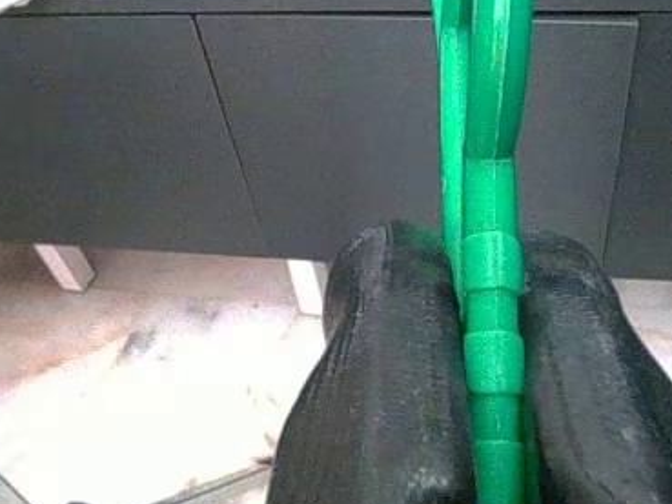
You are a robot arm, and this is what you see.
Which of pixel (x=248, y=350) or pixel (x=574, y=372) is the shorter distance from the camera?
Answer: pixel (x=574, y=372)
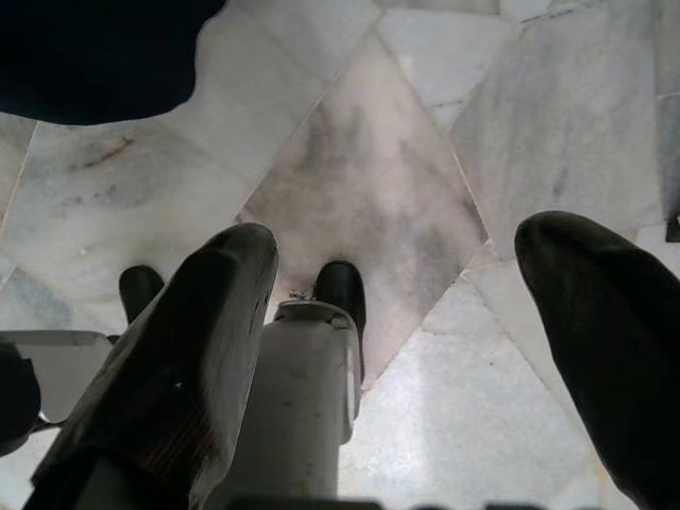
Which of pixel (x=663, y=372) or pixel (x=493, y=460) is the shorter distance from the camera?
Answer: pixel (x=663, y=372)
